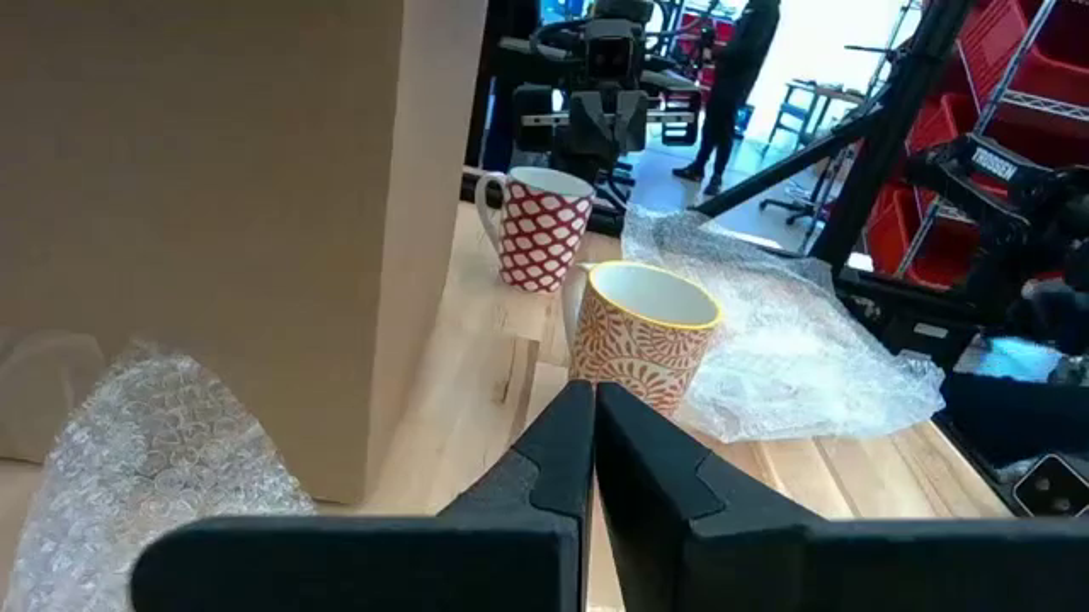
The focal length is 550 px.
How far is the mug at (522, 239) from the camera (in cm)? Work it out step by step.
True size ≈ 11.3 cm
Edge pixels: (512, 285), (540, 169)
Size in the image = √((540 − 512)² + (285 − 169)²) = 119 px
Depth = focal length × true size / size in the image = 550 × 11.3 / 119 = 52.2 cm
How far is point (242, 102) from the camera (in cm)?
17.9
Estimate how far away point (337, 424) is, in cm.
24.1
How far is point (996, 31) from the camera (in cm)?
211.5
